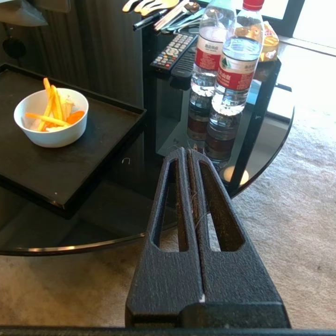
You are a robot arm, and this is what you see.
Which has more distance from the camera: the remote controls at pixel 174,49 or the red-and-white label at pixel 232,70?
The remote controls.
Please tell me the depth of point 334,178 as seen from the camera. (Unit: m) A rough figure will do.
1.09 metres.
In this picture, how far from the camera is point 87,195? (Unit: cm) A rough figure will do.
45 centimetres.
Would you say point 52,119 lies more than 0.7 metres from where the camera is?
No.
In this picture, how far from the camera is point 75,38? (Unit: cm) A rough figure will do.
77 centimetres.
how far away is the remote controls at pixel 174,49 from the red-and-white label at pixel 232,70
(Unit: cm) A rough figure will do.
26 centimetres.
